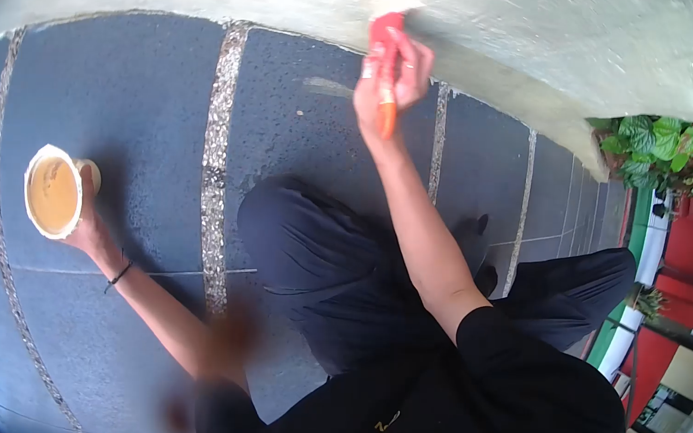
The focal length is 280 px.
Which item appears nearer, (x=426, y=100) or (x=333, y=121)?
(x=333, y=121)

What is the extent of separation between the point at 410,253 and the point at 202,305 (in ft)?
1.08

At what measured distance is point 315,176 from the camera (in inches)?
17.61

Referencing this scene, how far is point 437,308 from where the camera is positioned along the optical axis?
35.5cm

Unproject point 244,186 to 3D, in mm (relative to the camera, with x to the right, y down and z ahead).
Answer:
(-150, -43, 394)

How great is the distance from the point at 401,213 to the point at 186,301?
1.156ft

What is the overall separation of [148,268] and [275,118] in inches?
11.60

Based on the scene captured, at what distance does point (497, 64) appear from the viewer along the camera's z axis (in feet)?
1.27

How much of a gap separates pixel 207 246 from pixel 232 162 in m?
0.13

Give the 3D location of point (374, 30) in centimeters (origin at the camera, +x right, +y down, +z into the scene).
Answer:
(2.9, -22.0, 28.1)

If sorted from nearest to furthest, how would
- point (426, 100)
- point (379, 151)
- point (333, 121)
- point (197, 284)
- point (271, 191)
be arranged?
point (271, 191)
point (379, 151)
point (197, 284)
point (333, 121)
point (426, 100)

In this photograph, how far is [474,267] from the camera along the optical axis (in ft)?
1.86

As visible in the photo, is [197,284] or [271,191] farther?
[197,284]

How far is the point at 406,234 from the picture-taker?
370 mm

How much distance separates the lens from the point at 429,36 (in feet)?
1.12

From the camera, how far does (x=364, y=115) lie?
31.8cm

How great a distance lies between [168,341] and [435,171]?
0.58 m

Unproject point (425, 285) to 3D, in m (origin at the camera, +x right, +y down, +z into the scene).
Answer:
(0.106, 0.094, 0.365)

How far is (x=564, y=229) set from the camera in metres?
1.01

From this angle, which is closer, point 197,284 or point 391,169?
point 391,169

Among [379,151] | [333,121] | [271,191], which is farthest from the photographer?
[333,121]

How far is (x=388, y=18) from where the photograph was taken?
259mm

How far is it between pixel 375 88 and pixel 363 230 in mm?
180
